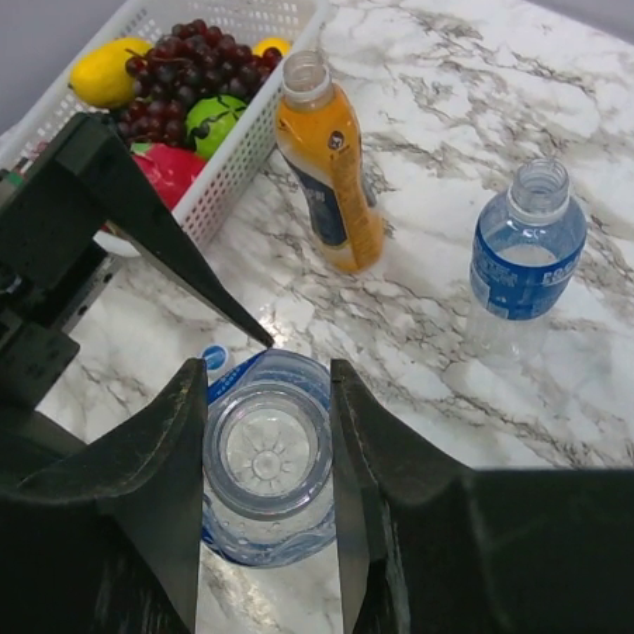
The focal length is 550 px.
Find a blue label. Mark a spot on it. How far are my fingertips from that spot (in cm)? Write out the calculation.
Where the fingertips would meet: pixel (273, 372), depth ≈ 14.9 cm
Blue label: pixel (512, 290), depth ≈ 33.1 cm
Forward = object depth - fingertip depth = 33.1 - 14.9 = 18.2 cm
Right of the fingertips ≈ 13.6 cm
Down from the fingertips ≈ -2.5 cm
Total distance = √(forward² + right² + down²) = √(18.2² + 13.6² + (-2.5)²) = 22.9 cm
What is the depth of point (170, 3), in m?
0.668
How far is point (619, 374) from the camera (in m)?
0.421
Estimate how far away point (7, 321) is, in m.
0.230
